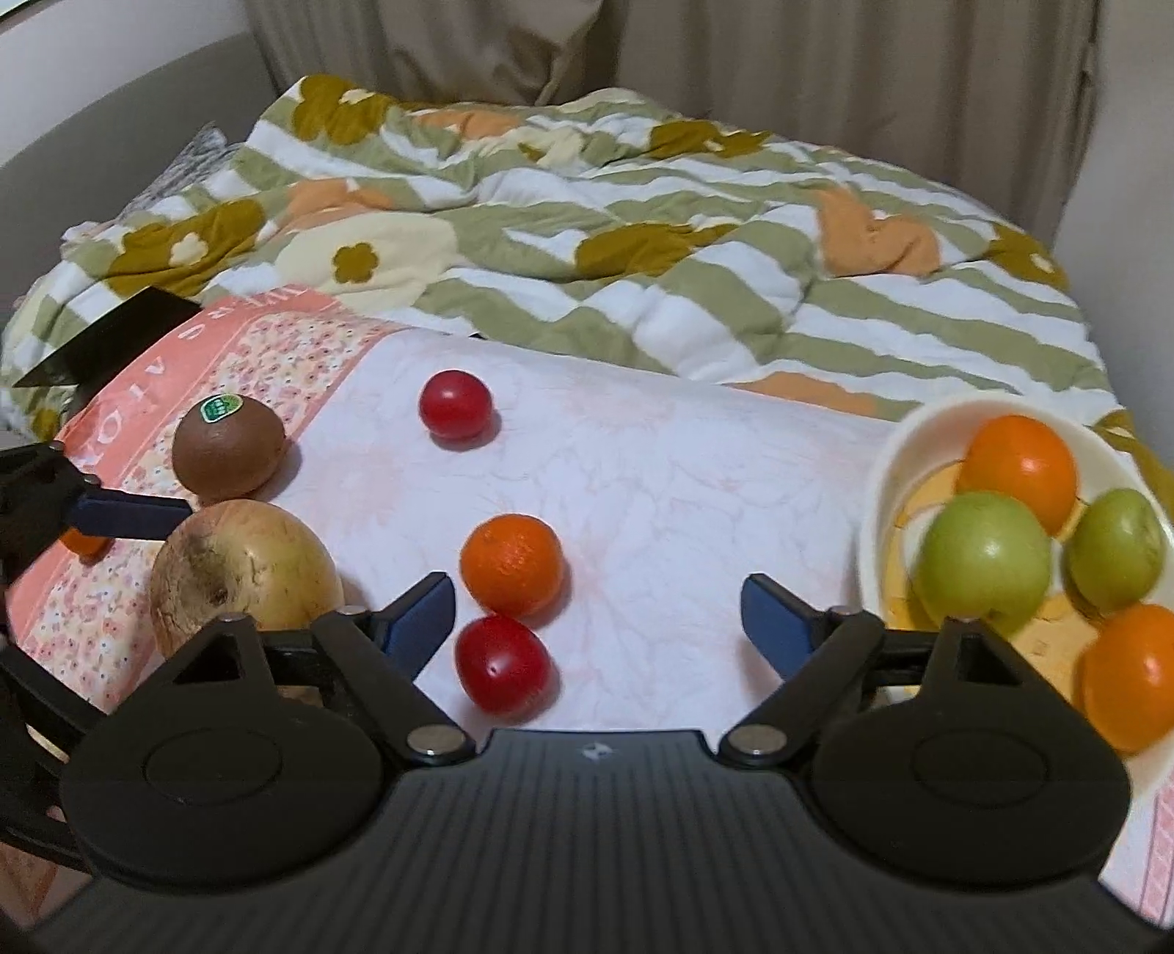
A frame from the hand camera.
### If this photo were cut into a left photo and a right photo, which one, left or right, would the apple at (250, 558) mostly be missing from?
right

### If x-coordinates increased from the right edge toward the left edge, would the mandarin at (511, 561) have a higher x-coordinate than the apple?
no

